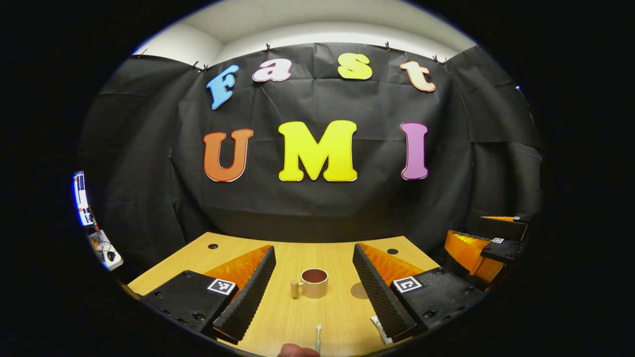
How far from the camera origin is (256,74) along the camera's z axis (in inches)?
30.62

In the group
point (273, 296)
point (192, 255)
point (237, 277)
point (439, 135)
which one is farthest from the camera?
point (439, 135)

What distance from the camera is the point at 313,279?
39.3 cm

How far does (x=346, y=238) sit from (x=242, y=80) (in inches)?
51.33

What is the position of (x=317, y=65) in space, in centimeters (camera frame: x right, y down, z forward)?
(0.9, -84.7, 76.3)

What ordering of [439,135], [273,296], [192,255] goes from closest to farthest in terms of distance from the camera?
[273,296]
[192,255]
[439,135]

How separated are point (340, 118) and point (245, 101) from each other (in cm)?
58.4

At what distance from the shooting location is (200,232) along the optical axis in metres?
0.794

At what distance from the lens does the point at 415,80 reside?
0.663 m

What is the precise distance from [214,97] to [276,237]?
3.693 ft

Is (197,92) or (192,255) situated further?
(197,92)

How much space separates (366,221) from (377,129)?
0.563 metres

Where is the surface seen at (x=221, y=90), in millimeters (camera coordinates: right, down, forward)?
(-660, -716, 792)

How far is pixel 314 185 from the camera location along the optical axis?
0.794 m

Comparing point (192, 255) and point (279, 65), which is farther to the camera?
point (279, 65)

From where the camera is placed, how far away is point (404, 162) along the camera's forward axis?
0.741 m

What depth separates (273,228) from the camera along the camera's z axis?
807mm

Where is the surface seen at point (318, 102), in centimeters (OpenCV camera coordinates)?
(1.3, -49.5, 78.7)

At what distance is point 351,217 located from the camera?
796 mm

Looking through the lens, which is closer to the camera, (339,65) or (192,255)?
(192,255)

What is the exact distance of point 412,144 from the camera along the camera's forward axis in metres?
0.713

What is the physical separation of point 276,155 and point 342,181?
0.370 meters

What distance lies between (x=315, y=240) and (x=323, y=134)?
0.639m
